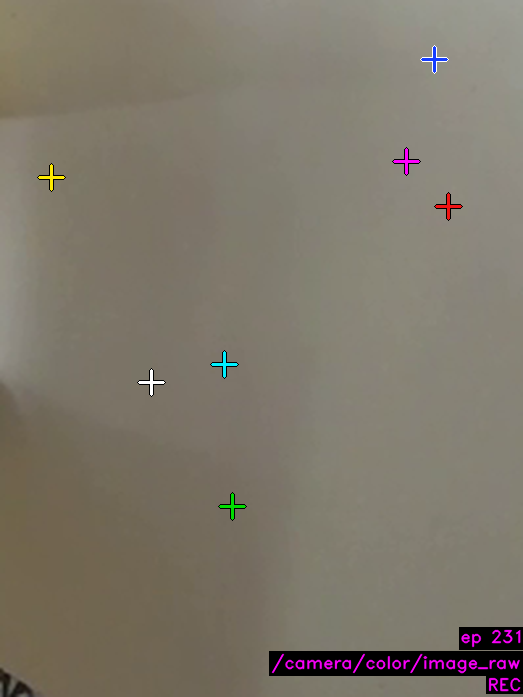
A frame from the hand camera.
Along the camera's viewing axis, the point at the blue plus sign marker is 3 inches out.
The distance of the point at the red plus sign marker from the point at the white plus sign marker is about 1 inch.
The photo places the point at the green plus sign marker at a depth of 3 inches.
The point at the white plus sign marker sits 3 inches from the camera.
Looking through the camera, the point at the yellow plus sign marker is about 4 inches away.
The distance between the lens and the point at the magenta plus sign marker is 3 inches.
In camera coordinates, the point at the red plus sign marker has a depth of 3 inches.
